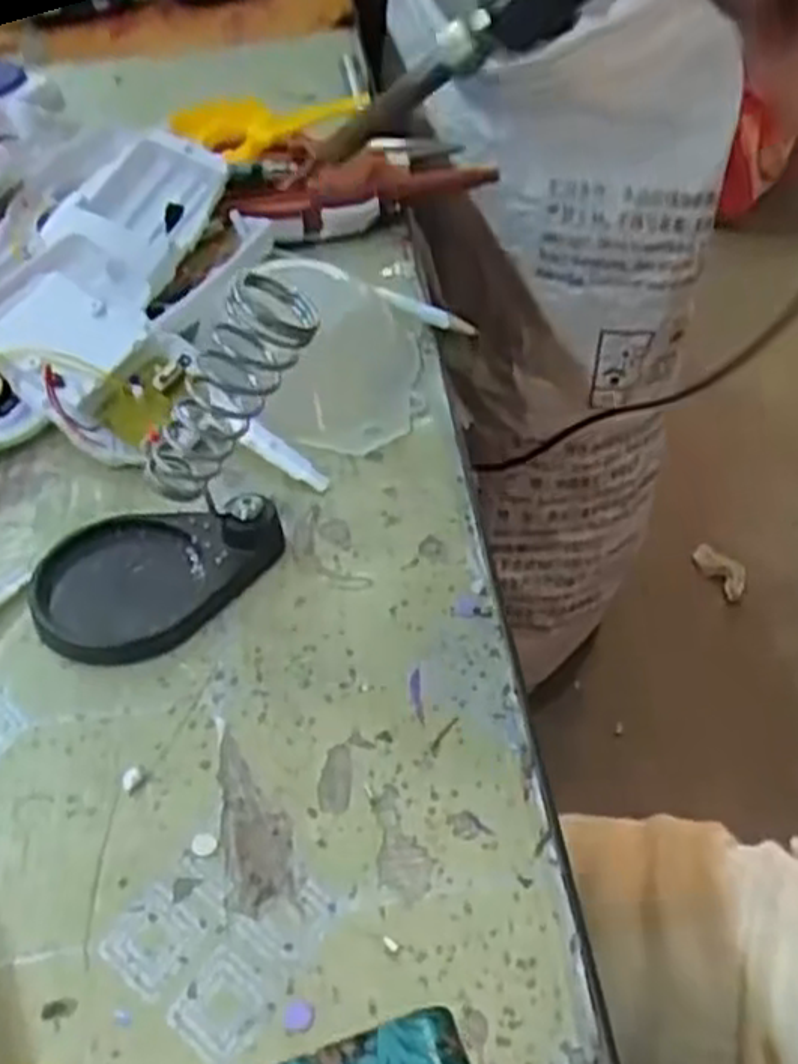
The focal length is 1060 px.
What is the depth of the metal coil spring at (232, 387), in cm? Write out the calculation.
Edge pixels: (291, 288), (158, 492)
Real size: about 10.5 cm
Size in the image = sqrt((291 - 158)^2 + (492 - 288)^2) = 244 px
Depth = focal length * real size / size in the image = 1060 * 10.5 / 244 = 45.6 cm
